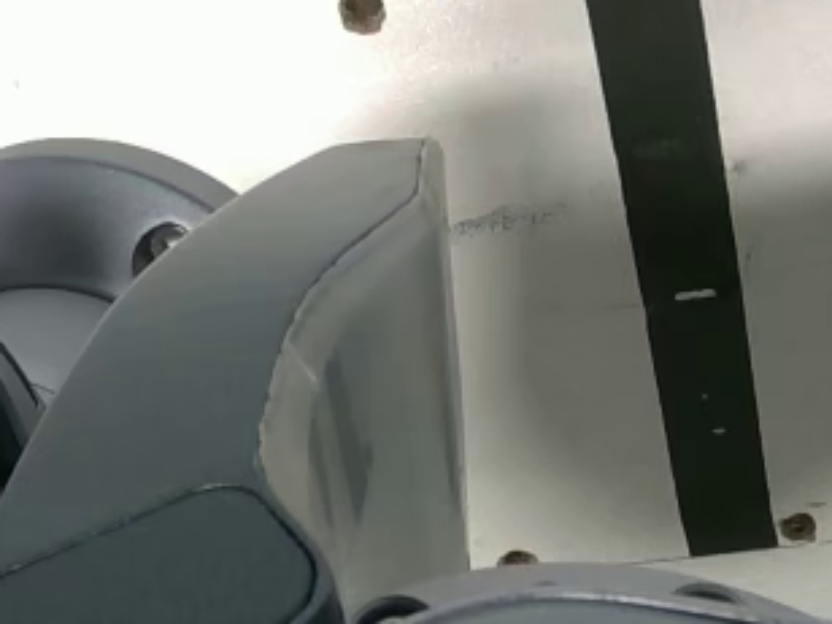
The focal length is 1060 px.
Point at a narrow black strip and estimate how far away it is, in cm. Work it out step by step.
Pixel: (668, 220)
Opposite edges: (630, 227), (731, 212)
Size in the image = √((731 − 630)² + (227 − 212)²) = 102 px
Actual size ≈ 2.0 cm
Distance = focal length × actual size / size in the image = 1060 × 2.0 / 102 = 20.8 cm
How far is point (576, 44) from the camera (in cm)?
19.6
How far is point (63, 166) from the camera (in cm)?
20.7
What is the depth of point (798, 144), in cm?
20.0
